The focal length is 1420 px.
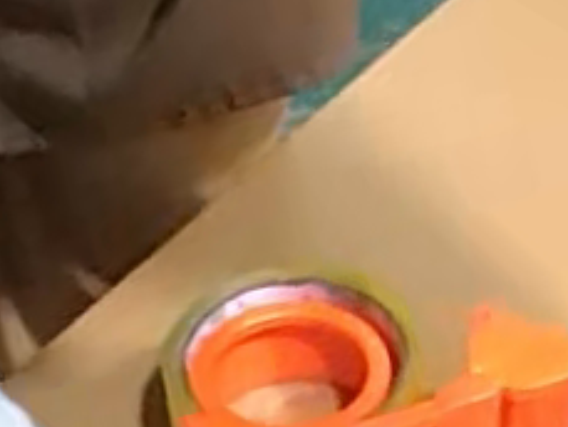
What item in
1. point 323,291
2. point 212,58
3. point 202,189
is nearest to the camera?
point 323,291

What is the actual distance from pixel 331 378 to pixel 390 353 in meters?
0.048

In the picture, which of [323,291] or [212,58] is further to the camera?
[212,58]

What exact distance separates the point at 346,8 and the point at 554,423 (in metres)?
0.191

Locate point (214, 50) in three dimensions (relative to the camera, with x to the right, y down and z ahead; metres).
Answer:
(-0.029, -0.067, 0.592)

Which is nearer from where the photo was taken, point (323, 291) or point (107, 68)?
point (323, 291)

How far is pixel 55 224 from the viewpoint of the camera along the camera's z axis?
2.378ft

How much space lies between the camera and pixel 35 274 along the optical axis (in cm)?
73.9

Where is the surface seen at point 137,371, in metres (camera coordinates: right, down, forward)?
(-0.062, 0.066, 0.599)

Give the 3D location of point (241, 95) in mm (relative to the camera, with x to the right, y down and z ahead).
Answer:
(-17, -49, 593)

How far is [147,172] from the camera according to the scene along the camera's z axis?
2.219 feet

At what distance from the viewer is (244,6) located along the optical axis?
22.99 inches

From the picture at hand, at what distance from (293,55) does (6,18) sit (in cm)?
15.0

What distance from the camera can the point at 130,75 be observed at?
0.608 m

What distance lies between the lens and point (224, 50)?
0.590 metres

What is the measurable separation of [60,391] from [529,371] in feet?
0.670

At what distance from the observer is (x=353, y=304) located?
534mm

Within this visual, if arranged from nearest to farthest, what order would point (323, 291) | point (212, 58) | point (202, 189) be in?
point (323, 291) → point (212, 58) → point (202, 189)

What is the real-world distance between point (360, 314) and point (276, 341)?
0.042 metres

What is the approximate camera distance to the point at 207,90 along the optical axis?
0.597 metres

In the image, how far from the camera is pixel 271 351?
0.551 m

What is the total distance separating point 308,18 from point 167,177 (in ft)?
0.421
